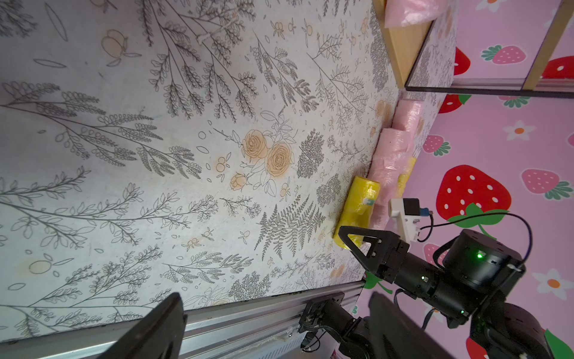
Give the along-axis distance from the fingertip plane to the loose yellow roll at (357, 211). Round it.
Answer:
25cm forward.
In which direction and by how much should the end effector translate sideways to align with the loose yellow roll at (357, 211)? Round it.
Answer:
Probably 14cm right.
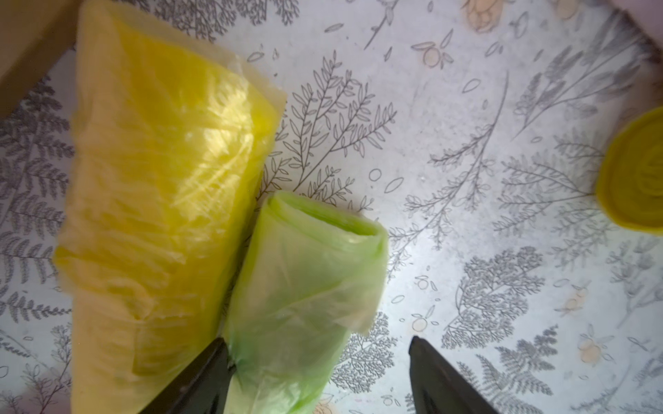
In which direction and by how much should the end effector translate sideways to align with the yellow roll at (161, 180)? Round it.
Answer:
Probably 5cm left.
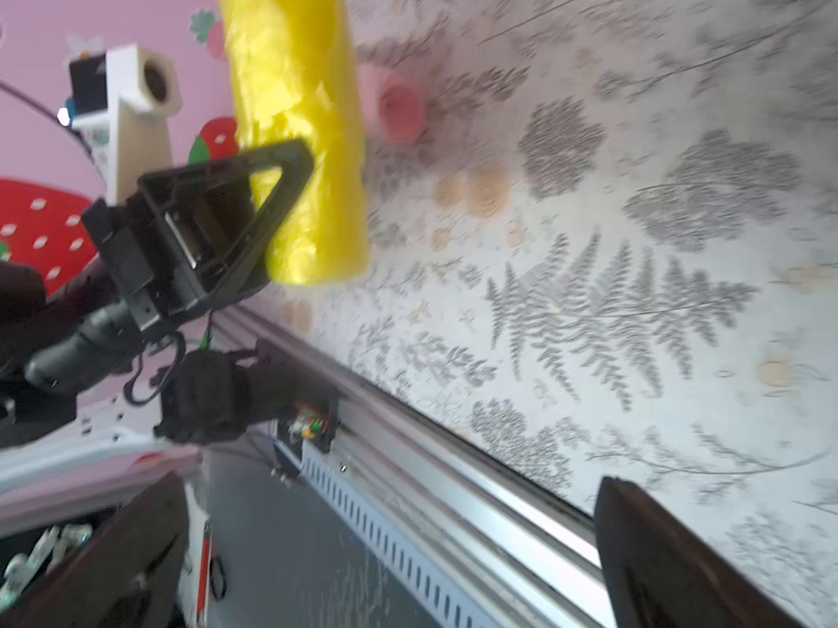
In which direction and by how much should the end effector translate sideways to align with the yellow roll at (298, 117)? Round it.
Answer:
Probably 4cm left.
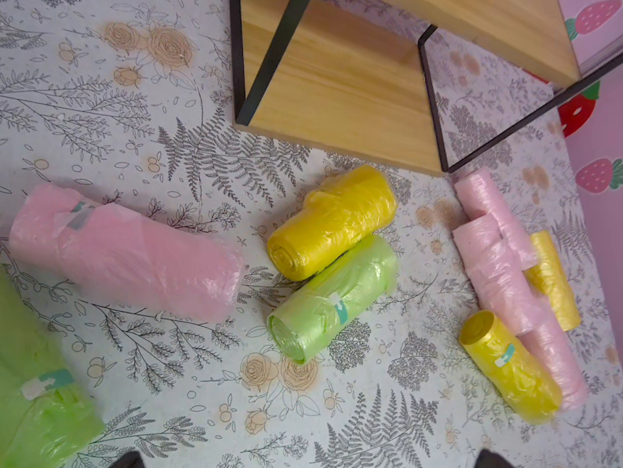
In which direction and by how much should the end effector translate sideways to align with the lone pink roll at (125, 253)? Round it.
Answer:
Probably 12cm left.
